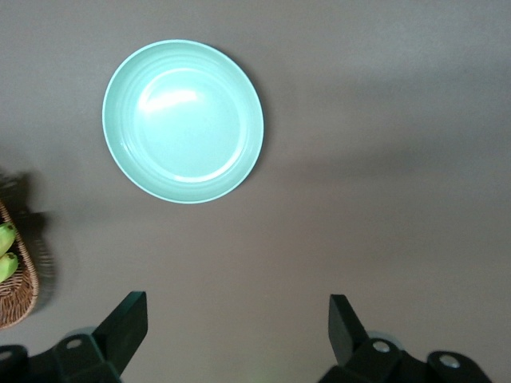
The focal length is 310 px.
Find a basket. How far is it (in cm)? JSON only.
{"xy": [15, 296], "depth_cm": 48.2}
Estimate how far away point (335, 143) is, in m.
0.414
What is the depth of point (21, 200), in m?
0.440
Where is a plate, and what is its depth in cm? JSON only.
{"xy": [184, 120], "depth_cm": 40.0}
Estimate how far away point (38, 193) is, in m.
0.437
